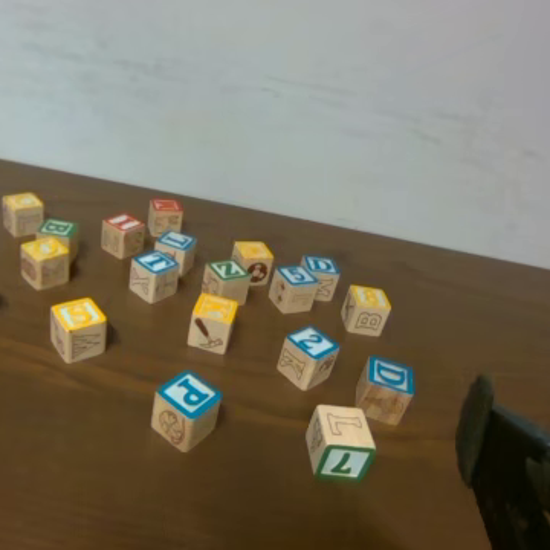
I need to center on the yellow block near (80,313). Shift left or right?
left
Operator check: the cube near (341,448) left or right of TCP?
right
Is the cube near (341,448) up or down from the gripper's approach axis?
down
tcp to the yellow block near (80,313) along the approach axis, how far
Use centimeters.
roughly 22.9 cm
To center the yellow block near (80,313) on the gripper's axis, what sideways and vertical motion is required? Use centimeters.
8.9 cm left, 9.8 cm down
